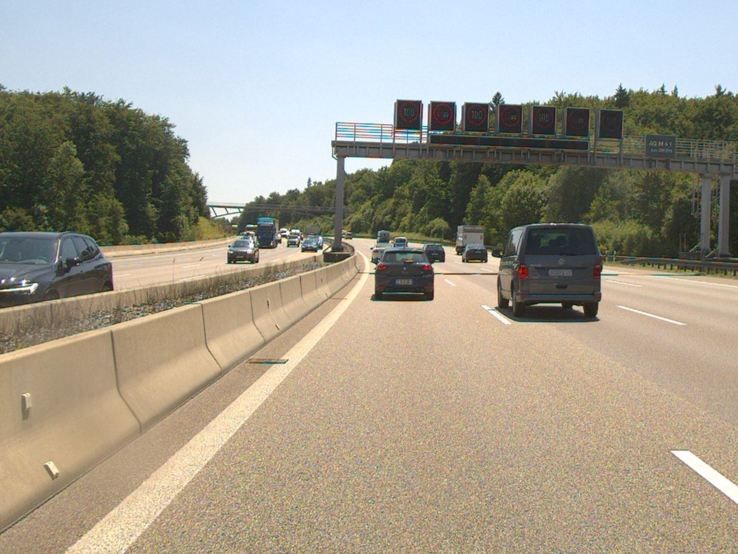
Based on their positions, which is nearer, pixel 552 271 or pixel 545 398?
pixel 545 398

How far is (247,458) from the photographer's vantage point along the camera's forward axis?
7135mm

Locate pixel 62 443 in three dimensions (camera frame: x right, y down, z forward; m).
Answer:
(-1.98, 1.02, 6.44)

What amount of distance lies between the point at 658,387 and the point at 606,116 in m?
45.5

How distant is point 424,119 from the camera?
5417cm

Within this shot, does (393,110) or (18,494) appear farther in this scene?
(393,110)

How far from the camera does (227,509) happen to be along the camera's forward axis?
18.4 ft

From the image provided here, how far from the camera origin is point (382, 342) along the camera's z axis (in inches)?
606

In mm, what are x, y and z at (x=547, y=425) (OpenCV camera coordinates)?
(1531, 1210, 8286)

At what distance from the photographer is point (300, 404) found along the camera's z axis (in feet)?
31.1

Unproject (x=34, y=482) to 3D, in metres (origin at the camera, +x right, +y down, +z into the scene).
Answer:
(-1.93, 1.13, 5.79)

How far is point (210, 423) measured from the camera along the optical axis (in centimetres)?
853

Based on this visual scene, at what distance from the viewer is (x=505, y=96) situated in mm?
53892

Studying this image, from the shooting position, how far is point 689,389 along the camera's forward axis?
34.0 feet

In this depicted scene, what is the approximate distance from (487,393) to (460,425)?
5.80ft

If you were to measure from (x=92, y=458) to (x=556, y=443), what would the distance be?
3.46m

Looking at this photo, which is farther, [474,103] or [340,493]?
[474,103]

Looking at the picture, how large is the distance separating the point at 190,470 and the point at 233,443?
897 millimetres

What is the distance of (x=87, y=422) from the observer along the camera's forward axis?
6960 mm

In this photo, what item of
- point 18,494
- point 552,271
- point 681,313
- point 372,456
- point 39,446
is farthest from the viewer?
point 681,313

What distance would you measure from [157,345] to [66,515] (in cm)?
361

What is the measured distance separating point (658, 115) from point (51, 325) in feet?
159

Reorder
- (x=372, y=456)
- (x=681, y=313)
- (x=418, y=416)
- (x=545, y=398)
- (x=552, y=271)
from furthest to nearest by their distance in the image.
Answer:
1. (x=681, y=313)
2. (x=552, y=271)
3. (x=545, y=398)
4. (x=418, y=416)
5. (x=372, y=456)
